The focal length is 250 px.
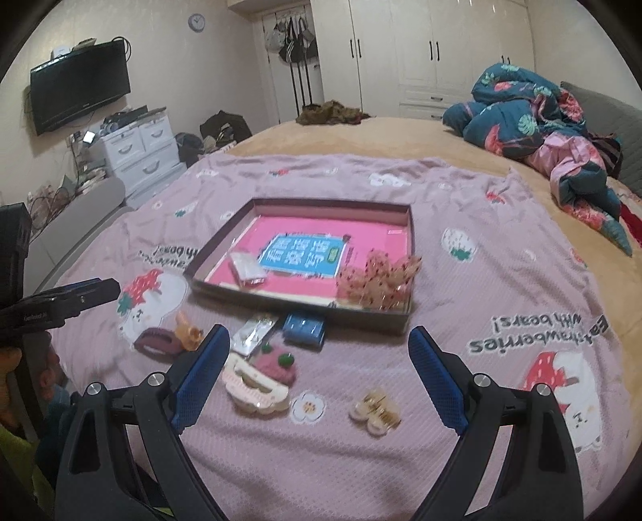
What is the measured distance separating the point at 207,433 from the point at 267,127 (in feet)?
12.032

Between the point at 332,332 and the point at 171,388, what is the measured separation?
22.1 centimetres

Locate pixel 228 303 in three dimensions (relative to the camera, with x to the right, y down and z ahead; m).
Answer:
(-0.123, 0.055, 0.315)

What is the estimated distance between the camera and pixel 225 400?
210 millimetres

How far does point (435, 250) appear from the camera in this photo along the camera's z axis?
33.9 centimetres

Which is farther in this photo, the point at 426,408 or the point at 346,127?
the point at 346,127

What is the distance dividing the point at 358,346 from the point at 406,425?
0.103 m

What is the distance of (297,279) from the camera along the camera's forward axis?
0.340 m

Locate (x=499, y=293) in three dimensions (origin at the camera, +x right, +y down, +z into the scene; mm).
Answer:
(240, 40, 262)

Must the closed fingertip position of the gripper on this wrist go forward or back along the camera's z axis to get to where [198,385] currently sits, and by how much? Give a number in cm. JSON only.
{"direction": "back", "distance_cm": 5.4}

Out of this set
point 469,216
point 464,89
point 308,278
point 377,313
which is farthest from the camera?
point 464,89

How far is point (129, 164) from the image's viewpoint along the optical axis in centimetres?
106.8

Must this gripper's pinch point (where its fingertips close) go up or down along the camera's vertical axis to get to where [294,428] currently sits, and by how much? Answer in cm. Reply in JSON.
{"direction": "down", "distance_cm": 11.2}

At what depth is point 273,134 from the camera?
1.198 meters

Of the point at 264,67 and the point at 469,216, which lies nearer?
the point at 469,216

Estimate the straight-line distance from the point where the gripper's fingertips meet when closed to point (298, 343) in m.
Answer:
0.147

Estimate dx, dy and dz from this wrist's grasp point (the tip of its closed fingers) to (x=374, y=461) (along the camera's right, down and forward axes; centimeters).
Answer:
(4.5, 12.7, 2.2)

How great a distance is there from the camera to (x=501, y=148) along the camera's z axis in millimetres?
750

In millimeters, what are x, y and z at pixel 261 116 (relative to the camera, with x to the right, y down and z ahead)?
(-795, -2019, 2887)

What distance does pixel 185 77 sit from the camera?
1.569 meters

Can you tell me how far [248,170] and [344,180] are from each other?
31.2 centimetres

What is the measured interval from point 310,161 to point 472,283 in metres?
0.550

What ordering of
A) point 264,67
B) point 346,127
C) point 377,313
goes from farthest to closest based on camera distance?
point 264,67
point 346,127
point 377,313

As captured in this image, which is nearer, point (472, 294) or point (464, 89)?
point (472, 294)

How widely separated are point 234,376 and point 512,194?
66.5 centimetres

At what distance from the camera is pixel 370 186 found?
20.62 inches

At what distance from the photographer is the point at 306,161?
675mm
